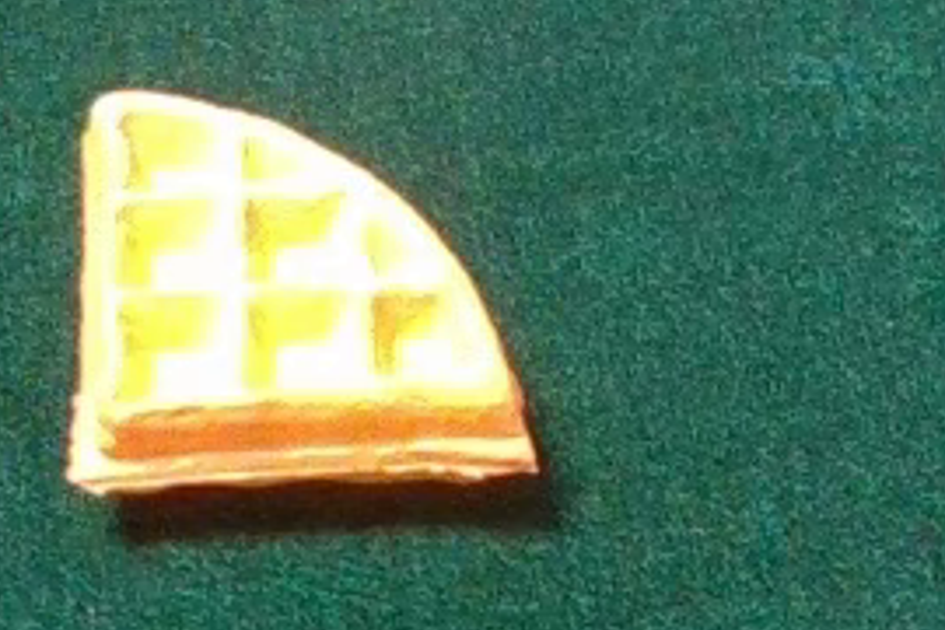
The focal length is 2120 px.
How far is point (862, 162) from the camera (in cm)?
45.6
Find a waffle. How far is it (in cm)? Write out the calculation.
Location: (288, 306)
Edge pixels: (78, 295), (477, 295)
Size in pixels = 477 - 78 = 399 px
Real size ≈ 7.6 cm
Distance = focal length × real size / size in pixels = 2120 × 7.6 / 399 = 40.4 cm
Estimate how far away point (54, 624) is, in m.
0.397
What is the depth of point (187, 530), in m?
0.407
